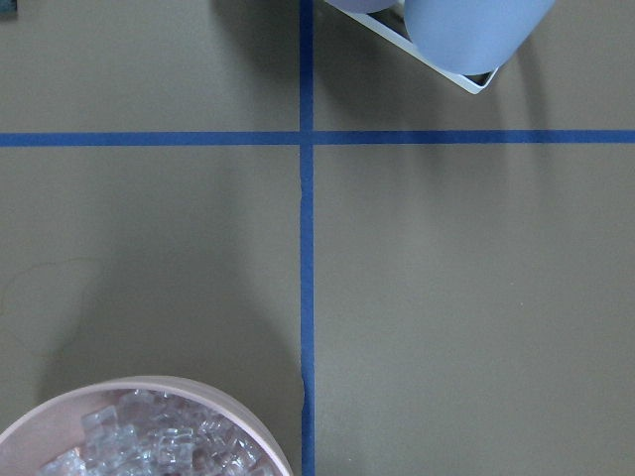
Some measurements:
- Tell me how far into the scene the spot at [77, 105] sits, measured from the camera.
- roughly 34.6cm
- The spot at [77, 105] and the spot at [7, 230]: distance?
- roughly 10.9cm
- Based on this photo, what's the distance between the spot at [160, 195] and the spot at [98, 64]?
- roughly 10.9cm
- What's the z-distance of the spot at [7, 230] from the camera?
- roughly 34.6cm
